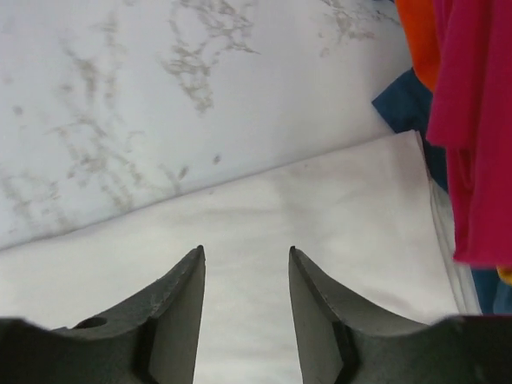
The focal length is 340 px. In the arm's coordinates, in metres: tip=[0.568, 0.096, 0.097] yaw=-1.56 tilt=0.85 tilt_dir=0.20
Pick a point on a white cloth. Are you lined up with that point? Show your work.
White cloth: at (351, 206)
Where the gripper would land if lowered straight down: (274, 235)
Offset right in the image ≈ 0.050 m
Offset up in the image ≈ 0.019 m
Image right, in the arm's axes = (cos(yaw), sin(yaw)) = (cos(-1.56), sin(-1.56)) = (0.011, -1.000)
Image up, in the arm's axes = (-sin(yaw), cos(yaw)) = (1.000, 0.011)
Move = offset right · image right + offset up · image up = 0.050 · (0.011, -1.000) + 0.019 · (1.000, 0.011) = (0.020, -0.050) m
Target = tip + move = (0.568, 0.096) + (0.020, -0.050) = (0.588, 0.046) m
Distance to move = √(0.020² + (-0.050)²) = 0.054 m
Lined up (within 0.02 m)? 0.054 ≥ 0.02, so no
